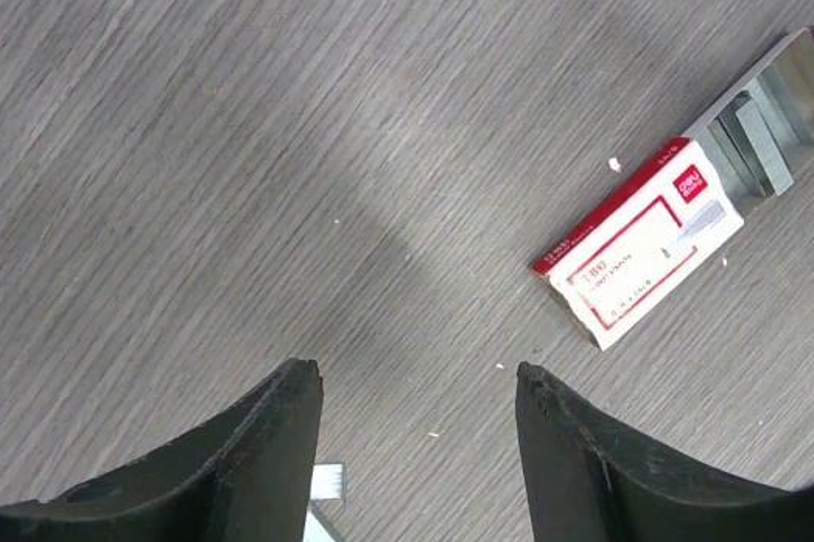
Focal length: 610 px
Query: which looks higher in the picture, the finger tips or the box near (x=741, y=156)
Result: The box near (x=741, y=156) is higher in the picture.
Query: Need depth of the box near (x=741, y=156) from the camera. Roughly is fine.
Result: The distance between the lens and the box near (x=741, y=156) is 21 cm.
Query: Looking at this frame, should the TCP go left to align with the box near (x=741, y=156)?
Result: No.
